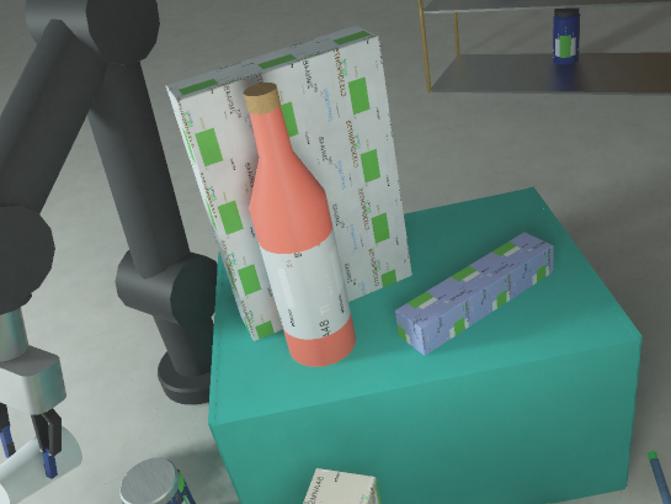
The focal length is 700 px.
Where along the depth axis is the cup at (30,471), counting from the camera?

About 0.856 m from the camera.

Guess how far pixel (526,456) is from the lens.

Somewhere near 0.782 m.

Has the box at (474,292) got more than 0.6 m of space between it and the camera? True or false?

True

